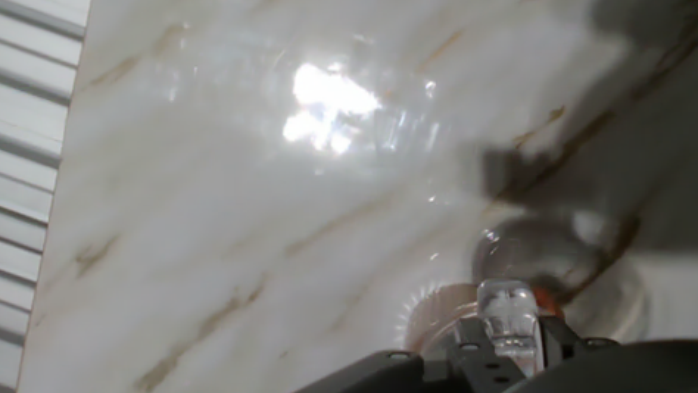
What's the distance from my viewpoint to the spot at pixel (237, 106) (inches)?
about 17.9 in
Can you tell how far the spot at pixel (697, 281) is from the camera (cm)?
about 43.8 cm
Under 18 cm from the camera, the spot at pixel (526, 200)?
no
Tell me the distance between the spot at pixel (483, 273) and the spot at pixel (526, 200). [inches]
about 2.3 in
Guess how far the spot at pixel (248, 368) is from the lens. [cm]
about 49.1 cm
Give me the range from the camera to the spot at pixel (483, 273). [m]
about 0.456 m
